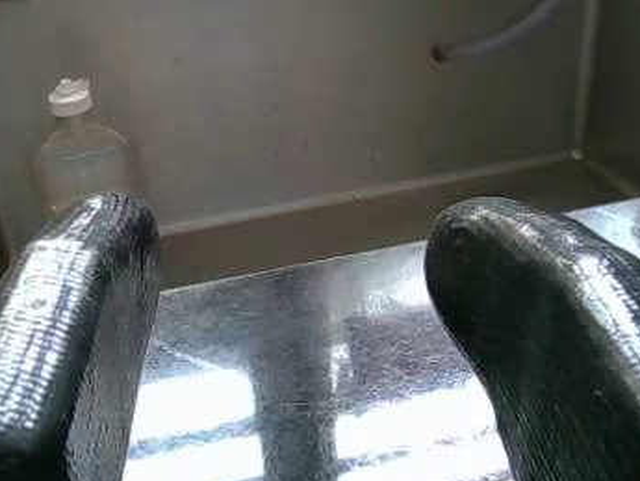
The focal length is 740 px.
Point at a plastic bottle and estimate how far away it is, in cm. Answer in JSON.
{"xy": [86, 158], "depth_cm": 52.4}
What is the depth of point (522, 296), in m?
0.08
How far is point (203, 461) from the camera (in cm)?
12.6
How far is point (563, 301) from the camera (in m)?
0.07
